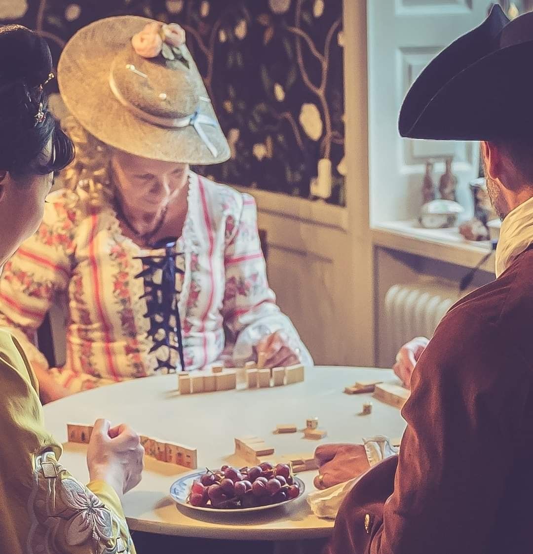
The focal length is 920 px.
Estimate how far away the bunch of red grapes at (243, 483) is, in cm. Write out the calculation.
Endpoints: (188, 493), (299, 485)
Physical size ≈ 17.5 cm
Size in pixels = √((299 - 188)² + (493 - 485)²) = 111 px
Depth = focal length × physical size / size in pixels = 920 × 17.5 / 111 = 145.0 cm
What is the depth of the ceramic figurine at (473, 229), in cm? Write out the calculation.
Endpoints: (458, 229), (488, 229)
Physical size ≈ 8.9 cm
Size in pixels = 488 - 458 = 30 px
Depth = focal length × physical size / size in pixels = 920 × 8.9 / 30 = 272.9 cm
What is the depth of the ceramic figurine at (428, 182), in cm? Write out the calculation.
Endpoints: (428, 160), (428, 202)
Physical size ≈ 14.0 cm
Size in pixels = 202 - 160 = 42 px
Depth = focal length × physical size / size in pixels = 920 × 14.0 / 42 = 306.7 cm
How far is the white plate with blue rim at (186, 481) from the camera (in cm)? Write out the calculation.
Endpoints: (169, 489), (301, 498)
Physical size ≈ 21.6 cm
Size in pixels = √((301 - 169)² + (498 - 489)²) = 132 px
Depth = focal length × physical size / size in pixels = 920 × 21.6 / 132 = 150.5 cm
